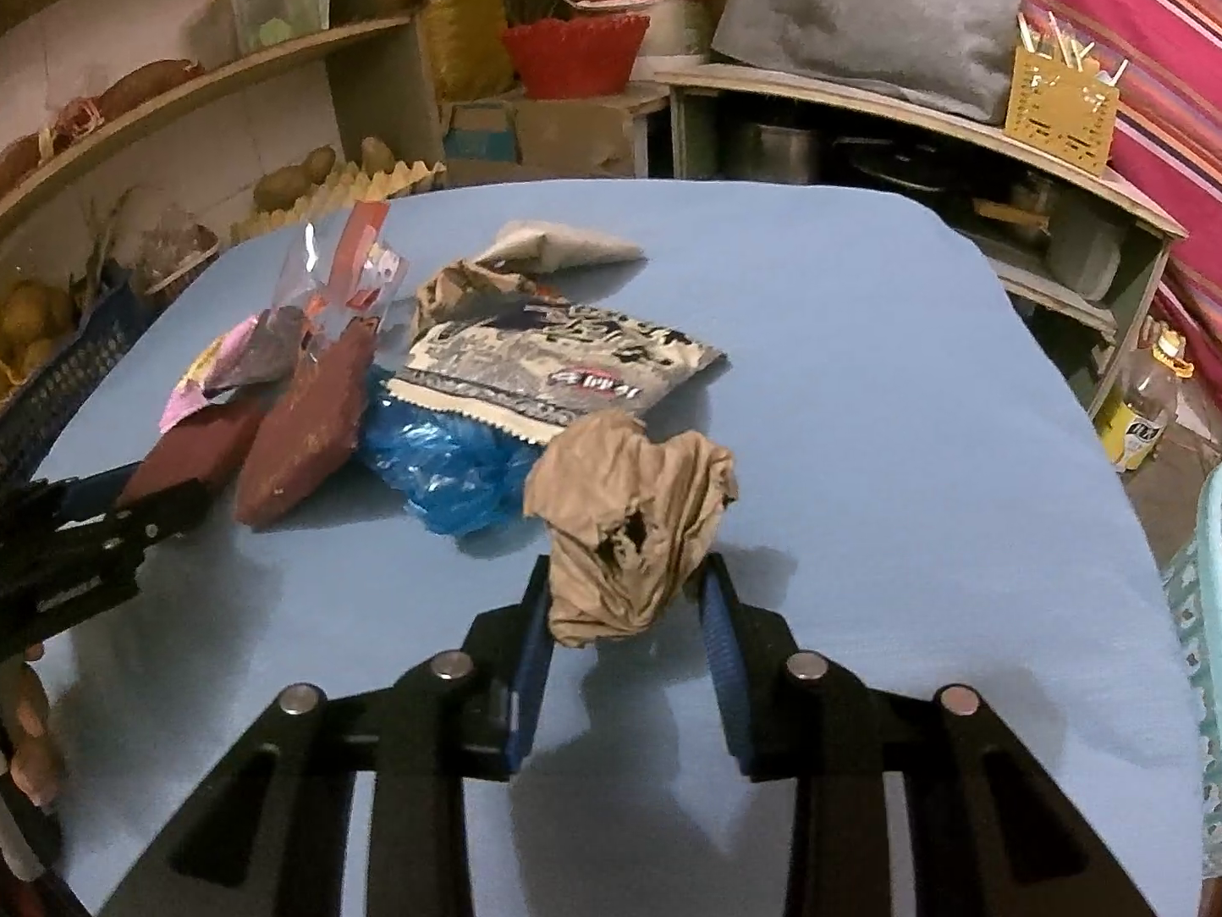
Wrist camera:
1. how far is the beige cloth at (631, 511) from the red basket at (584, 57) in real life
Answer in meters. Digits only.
0.745
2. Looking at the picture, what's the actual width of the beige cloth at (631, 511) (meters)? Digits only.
0.039
